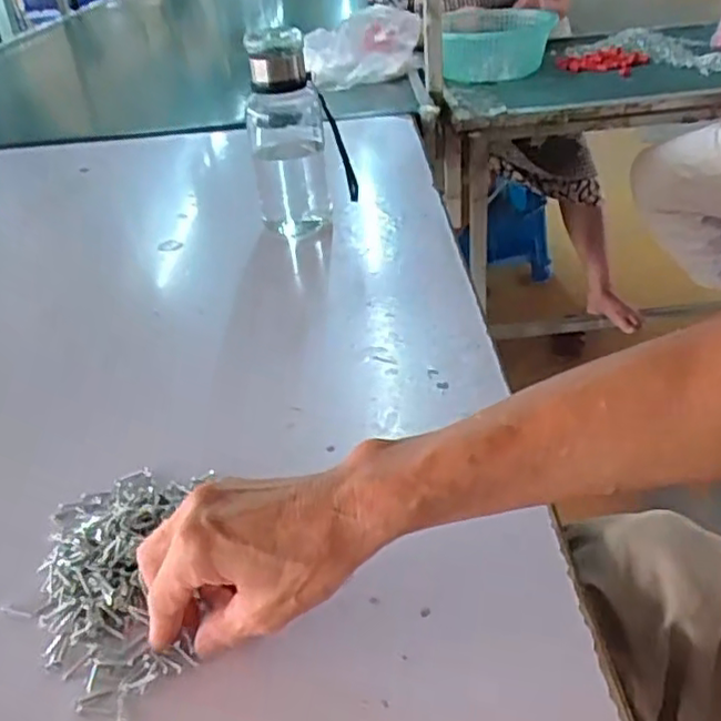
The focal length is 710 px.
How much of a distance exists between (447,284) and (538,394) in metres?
0.412

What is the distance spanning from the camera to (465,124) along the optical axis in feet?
4.344

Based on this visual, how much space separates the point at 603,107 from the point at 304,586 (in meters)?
1.260

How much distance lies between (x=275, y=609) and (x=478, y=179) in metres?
1.253

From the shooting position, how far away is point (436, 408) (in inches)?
22.25

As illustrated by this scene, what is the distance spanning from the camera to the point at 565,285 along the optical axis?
7.686 ft

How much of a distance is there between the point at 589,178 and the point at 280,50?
1.313 meters

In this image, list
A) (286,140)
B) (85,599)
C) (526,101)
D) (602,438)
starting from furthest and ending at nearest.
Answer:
1. (526,101)
2. (286,140)
3. (85,599)
4. (602,438)

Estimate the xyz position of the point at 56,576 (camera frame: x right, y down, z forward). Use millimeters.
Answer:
(-187, 133, 438)

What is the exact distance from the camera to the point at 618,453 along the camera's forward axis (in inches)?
13.07

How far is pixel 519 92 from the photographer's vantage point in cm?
143.6

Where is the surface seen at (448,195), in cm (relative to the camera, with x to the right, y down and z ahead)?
(19.0, -35.5, 153.5)

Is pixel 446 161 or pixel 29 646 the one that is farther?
pixel 446 161

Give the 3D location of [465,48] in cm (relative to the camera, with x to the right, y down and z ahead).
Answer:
(22.1, -65.9, 150.1)

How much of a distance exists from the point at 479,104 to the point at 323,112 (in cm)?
63.0

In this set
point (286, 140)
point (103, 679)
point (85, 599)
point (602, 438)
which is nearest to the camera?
point (602, 438)

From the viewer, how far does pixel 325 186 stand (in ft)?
3.004

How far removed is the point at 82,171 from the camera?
1.241 metres

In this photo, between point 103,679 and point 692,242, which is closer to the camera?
point 103,679

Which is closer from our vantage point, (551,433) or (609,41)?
(551,433)

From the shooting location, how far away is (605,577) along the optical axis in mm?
429

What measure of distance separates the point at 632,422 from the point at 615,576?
143 millimetres

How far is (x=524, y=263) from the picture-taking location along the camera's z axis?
7.714 ft
